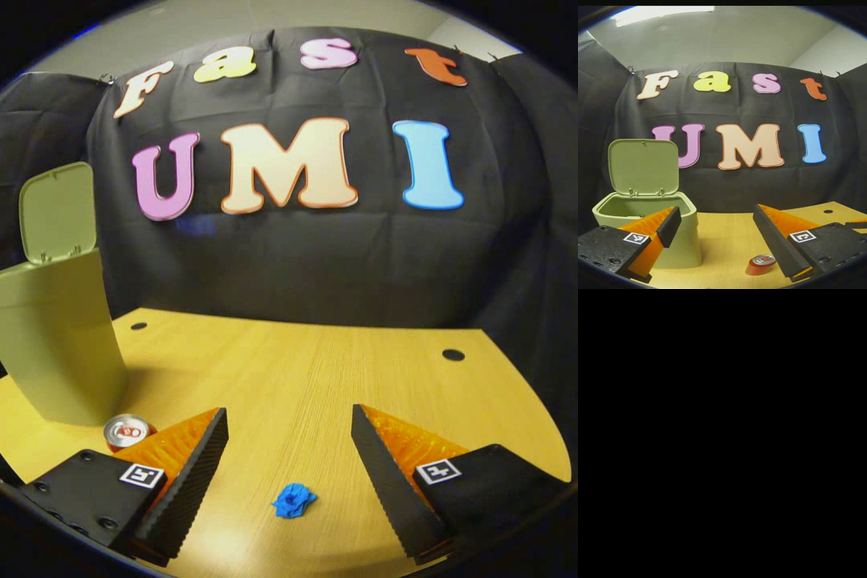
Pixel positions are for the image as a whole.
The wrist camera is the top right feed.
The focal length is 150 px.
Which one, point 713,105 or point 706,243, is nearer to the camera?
point 706,243

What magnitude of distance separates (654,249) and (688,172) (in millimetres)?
733

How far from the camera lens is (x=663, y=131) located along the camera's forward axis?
0.79m

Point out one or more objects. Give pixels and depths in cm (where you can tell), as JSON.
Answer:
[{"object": "bin", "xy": [683, 244], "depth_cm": 22.1}, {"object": "can", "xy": [761, 264]}, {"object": "wooden table", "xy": [727, 241], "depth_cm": 47.0}]

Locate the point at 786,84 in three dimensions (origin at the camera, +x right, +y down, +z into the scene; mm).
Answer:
(430, -465, 841)

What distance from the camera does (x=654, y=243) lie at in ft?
0.23

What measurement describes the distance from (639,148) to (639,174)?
0.267 ft

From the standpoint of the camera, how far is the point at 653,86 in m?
0.90

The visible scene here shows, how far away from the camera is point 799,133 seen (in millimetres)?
742

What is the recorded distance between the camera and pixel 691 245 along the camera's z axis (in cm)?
23.6

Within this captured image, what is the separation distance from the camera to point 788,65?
6.716 feet

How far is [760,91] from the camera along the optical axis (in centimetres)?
84.0

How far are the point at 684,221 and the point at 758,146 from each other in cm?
60.1

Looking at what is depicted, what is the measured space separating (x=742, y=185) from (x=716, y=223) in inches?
10.70

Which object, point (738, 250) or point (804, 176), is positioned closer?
point (738, 250)

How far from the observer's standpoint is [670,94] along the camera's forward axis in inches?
33.69

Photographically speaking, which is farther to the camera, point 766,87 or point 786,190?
point 766,87

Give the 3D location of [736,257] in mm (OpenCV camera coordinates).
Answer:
(53, 431, 351)
